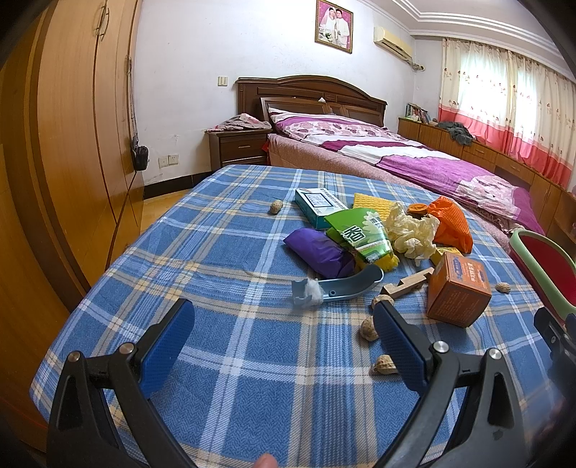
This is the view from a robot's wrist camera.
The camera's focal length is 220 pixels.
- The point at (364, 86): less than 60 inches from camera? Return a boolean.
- false
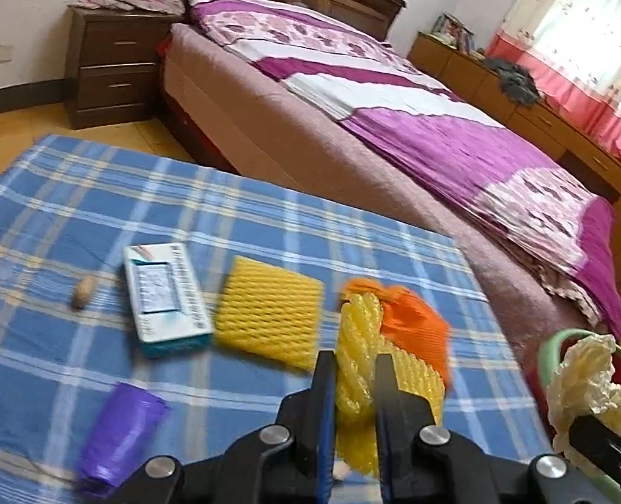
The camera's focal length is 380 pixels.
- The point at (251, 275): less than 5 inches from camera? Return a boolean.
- false
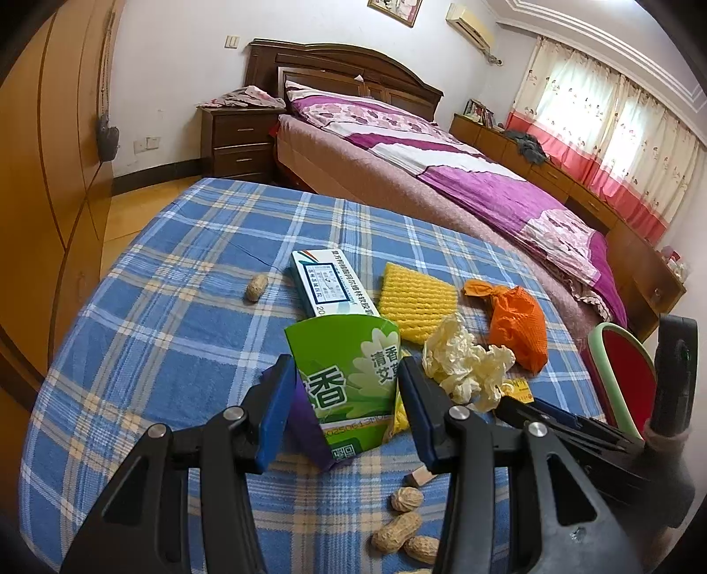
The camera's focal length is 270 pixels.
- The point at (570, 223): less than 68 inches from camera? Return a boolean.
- true
